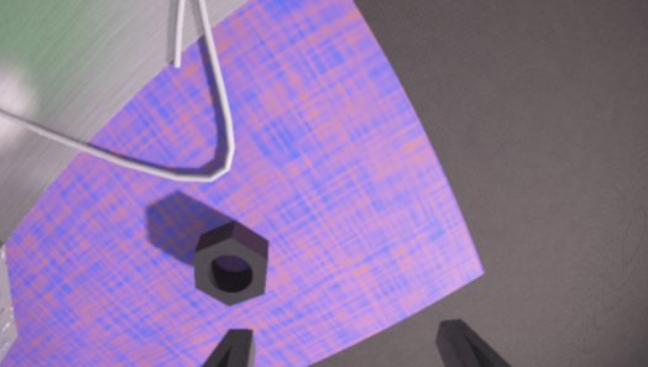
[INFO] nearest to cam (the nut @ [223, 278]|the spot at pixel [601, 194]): the nut @ [223, 278]
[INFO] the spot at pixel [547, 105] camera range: 92.2 cm
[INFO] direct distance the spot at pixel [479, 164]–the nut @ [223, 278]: 91.3 cm
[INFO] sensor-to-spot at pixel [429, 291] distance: 23.0 cm
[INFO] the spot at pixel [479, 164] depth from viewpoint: 96.5 cm
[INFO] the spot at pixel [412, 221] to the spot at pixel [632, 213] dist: 148.1 cm
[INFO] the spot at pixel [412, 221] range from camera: 20.9 cm
